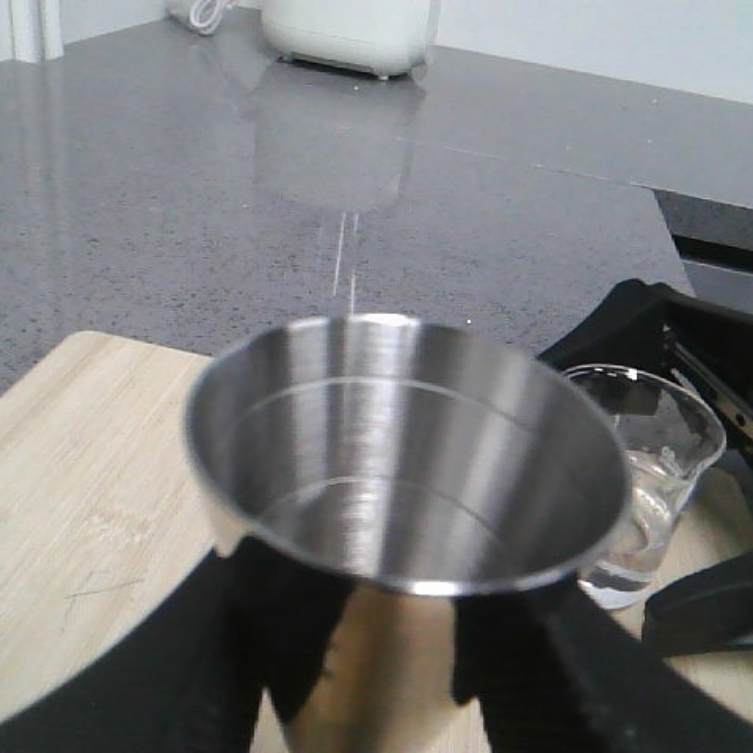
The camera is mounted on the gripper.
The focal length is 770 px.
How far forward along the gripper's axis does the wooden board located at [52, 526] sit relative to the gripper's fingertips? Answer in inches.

Around 4.1 inches to go.

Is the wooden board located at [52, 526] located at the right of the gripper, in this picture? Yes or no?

no

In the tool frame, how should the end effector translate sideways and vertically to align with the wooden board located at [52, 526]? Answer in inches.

It's 3.8 inches left and 2.4 inches down in the gripper's frame.

